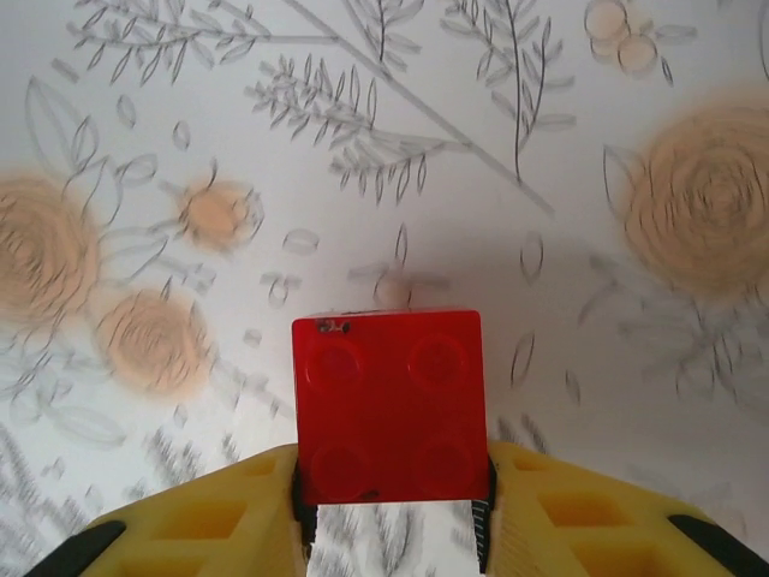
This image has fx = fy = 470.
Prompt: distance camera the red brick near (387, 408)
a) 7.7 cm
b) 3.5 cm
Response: a

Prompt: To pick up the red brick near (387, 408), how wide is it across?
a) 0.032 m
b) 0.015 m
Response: a

